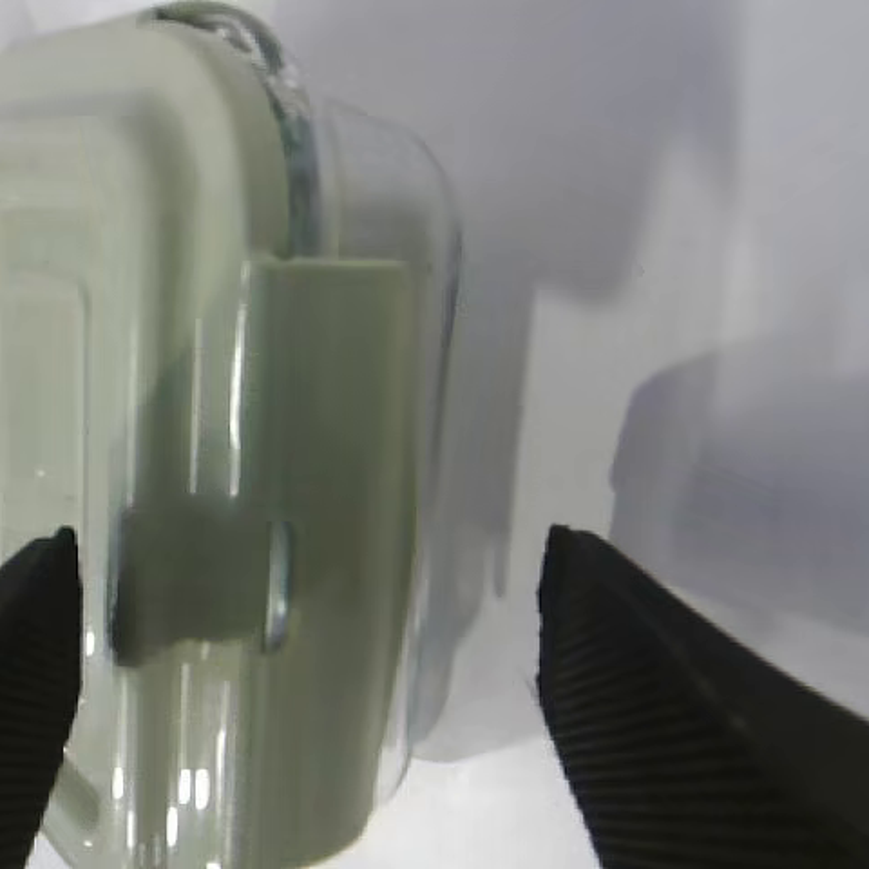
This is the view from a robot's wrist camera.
In which direction and by how much should the end effector translate sideways to align with the lunch box located at (201, 453)?
Answer:
1.3 cm to the left.
Which direction along the image's vertical axis must the gripper shift to point at the lunch box located at (201, 453)?
Answer:
Up.
